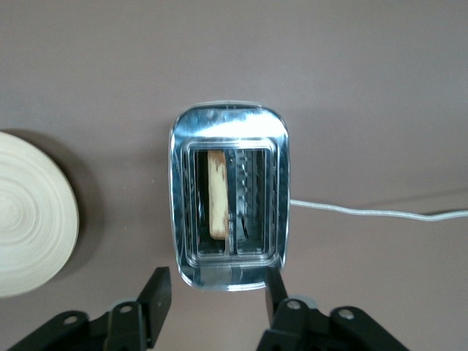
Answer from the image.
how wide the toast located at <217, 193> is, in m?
0.023 m
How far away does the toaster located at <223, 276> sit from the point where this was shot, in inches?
14.8 in
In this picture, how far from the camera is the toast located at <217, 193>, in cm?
34.6 cm
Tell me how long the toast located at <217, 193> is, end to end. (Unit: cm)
11.2 cm
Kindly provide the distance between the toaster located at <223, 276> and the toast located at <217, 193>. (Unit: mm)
116 mm
